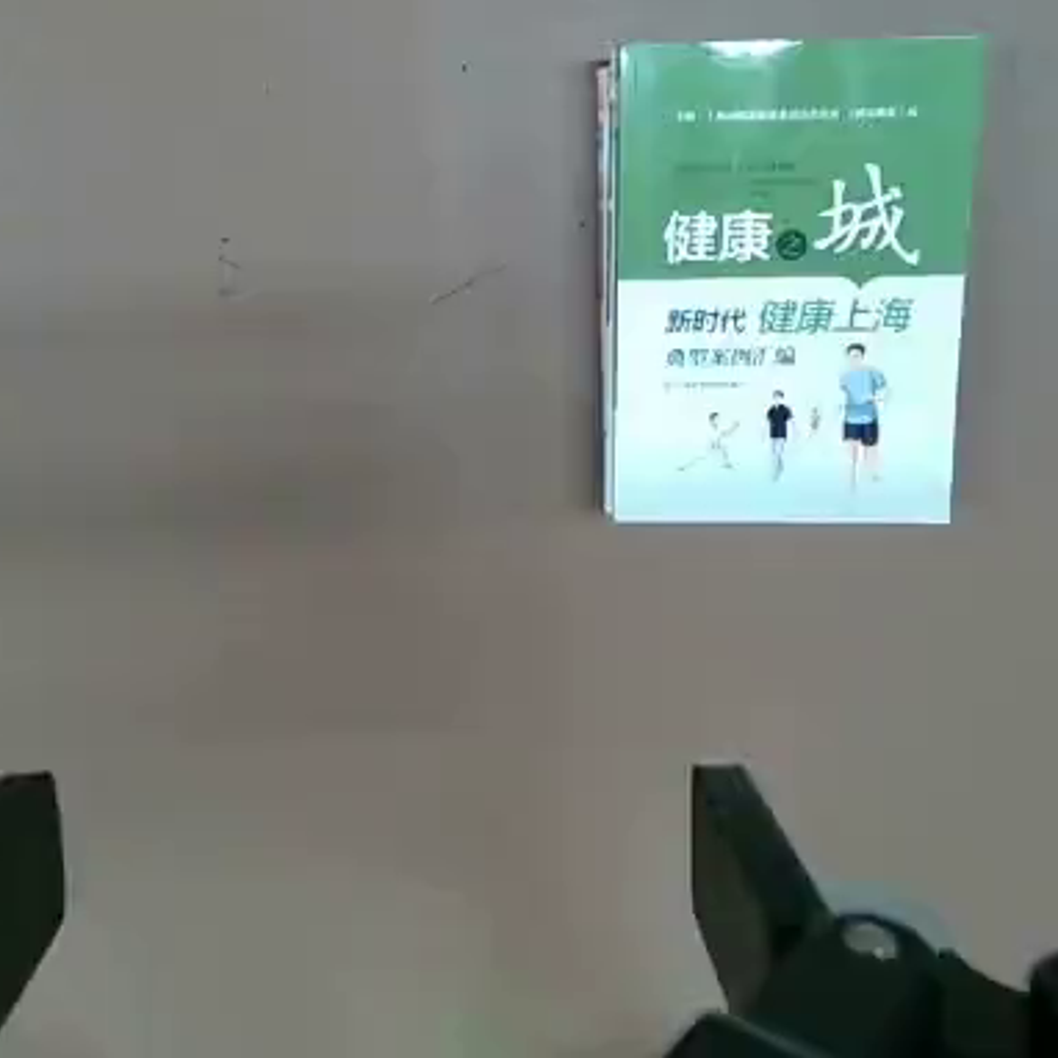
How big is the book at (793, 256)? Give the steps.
True size ≈ 23.9 cm
Endpoints: (793, 40), (793, 522)
Apparent size = 522 - 40 = 482 px
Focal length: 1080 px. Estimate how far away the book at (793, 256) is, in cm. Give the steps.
Distance = focal length * true size / apparent size = 1080 * 23.9 / 482 = 53.6 cm
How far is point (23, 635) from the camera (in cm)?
62.6
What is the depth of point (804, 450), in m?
0.547
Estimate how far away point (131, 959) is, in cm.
66.7
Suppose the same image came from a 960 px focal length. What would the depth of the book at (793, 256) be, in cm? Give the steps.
Distance = focal length * true size / apparent size = 960 * 23.9 / 482 = 47.6 cm
